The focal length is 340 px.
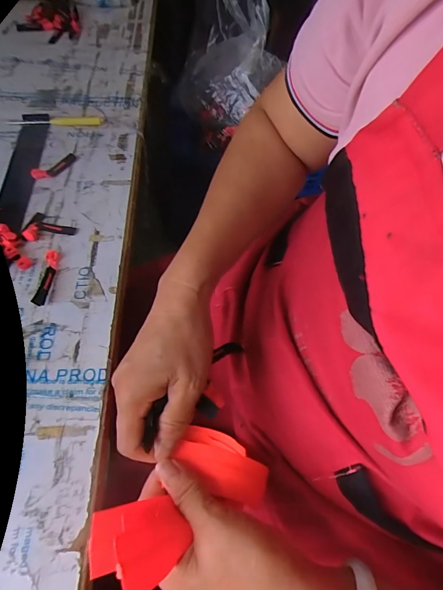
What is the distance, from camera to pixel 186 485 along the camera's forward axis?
237mm

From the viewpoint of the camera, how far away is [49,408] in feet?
1.031

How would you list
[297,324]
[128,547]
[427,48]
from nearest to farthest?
1. [427,48]
2. [128,547]
3. [297,324]

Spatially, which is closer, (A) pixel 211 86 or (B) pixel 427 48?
(B) pixel 427 48

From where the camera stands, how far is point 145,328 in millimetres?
258

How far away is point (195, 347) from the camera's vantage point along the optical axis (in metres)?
0.246

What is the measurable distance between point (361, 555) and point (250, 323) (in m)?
0.216

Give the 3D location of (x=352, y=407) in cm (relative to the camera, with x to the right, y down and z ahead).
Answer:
(9.3, 8.0, 24.2)

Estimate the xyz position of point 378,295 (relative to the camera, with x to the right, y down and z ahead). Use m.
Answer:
(0.080, 0.000, 0.173)

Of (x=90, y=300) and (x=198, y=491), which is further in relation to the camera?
(x=90, y=300)

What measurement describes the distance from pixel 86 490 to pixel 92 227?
283mm

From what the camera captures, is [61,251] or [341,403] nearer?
[341,403]

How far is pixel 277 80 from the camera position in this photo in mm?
311

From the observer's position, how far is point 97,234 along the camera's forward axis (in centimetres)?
41.4

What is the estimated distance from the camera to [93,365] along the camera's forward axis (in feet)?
1.100

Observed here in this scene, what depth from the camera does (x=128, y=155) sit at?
1.595ft

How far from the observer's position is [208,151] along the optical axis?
0.740 metres

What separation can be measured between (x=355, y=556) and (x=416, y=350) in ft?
0.750

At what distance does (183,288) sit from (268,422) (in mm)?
154

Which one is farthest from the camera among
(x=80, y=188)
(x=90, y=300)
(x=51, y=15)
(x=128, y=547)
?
(x=51, y=15)

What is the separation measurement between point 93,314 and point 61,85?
1.409 ft

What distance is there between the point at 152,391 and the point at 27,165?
0.398 meters

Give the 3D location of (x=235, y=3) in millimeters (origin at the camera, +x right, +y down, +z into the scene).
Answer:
(30, -642, 748)
